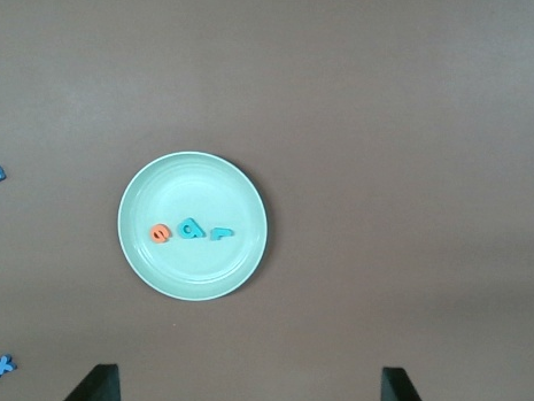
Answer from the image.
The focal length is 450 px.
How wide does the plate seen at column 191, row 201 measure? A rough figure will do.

199 millimetres wide.

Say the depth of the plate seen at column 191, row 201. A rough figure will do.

599 millimetres from the camera.

